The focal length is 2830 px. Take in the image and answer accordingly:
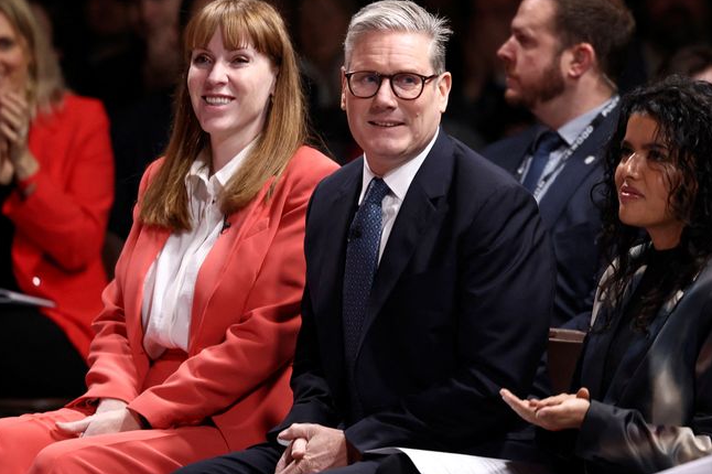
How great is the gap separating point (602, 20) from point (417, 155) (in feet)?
8.72

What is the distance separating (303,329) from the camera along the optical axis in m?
6.86

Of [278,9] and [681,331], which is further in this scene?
[278,9]

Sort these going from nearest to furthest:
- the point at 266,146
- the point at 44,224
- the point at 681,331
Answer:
the point at 681,331 → the point at 266,146 → the point at 44,224

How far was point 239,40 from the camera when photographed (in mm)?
7453

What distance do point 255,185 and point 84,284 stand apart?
2.12 m

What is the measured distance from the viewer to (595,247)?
792cm

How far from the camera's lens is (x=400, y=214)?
6.45m

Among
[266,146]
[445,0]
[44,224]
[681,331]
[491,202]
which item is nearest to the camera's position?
[681,331]

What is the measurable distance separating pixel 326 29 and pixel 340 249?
225 inches

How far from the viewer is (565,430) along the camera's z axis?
5.91 meters

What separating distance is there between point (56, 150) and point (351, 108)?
2.93 metres

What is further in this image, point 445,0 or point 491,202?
point 445,0

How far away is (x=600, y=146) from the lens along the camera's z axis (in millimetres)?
8374

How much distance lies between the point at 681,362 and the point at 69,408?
2440 mm

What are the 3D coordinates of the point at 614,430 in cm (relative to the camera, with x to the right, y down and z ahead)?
(48, 36, 530)

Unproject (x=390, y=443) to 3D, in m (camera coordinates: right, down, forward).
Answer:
(0.08, 0.45, 6.12)

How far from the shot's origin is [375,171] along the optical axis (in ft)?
21.9

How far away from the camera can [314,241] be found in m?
6.84

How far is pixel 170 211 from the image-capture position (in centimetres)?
750

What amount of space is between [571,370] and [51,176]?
2916 millimetres

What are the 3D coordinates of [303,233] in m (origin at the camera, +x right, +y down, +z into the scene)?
(-0.13, -0.01, 7.25)

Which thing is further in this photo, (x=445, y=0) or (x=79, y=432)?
(x=445, y=0)
